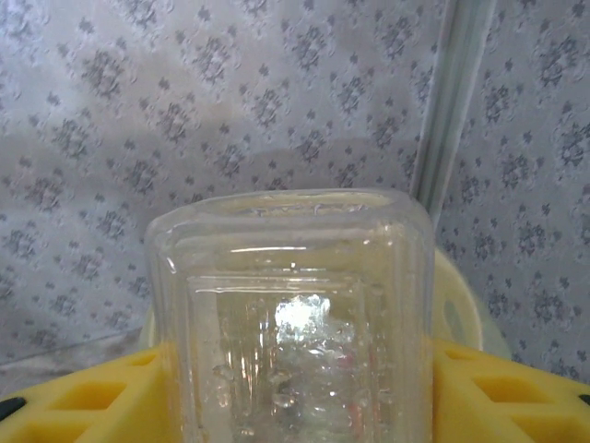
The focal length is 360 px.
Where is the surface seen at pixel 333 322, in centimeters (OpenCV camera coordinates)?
(0.8, 2.0, 7.3)

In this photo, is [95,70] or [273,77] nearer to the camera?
[95,70]

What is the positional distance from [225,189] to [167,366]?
0.448 metres

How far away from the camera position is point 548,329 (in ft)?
1.472

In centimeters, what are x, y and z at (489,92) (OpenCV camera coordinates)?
(24.6, -16.5, 45.5)

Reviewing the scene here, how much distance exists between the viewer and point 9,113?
0.379 m

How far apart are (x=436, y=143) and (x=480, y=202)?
4.31 inches

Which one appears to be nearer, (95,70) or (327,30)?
(95,70)

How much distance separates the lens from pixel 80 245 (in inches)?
19.65

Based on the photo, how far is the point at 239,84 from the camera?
430 mm

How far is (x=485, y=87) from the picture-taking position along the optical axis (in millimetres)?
459

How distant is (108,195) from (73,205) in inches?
1.79

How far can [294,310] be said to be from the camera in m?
0.073

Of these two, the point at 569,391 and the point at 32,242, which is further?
the point at 32,242

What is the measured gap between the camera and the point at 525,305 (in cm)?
47.5

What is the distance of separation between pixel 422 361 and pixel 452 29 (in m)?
0.498

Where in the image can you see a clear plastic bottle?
(290,305)

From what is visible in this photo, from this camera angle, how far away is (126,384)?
0.069 m
